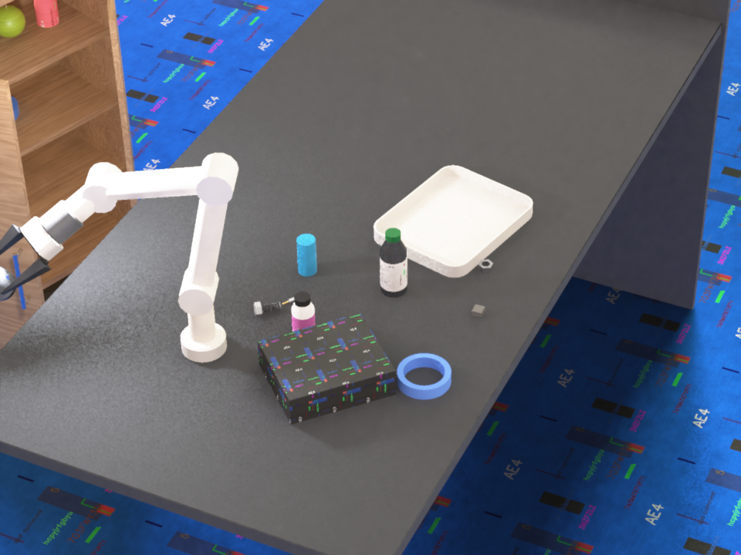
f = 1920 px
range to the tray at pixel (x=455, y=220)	3.85 m
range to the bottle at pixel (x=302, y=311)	3.53 m
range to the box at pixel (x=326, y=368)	3.43 m
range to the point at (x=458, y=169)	3.95 m
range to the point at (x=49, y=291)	4.96 m
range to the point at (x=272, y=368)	3.44 m
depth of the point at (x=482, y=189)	3.93 m
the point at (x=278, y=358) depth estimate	3.45 m
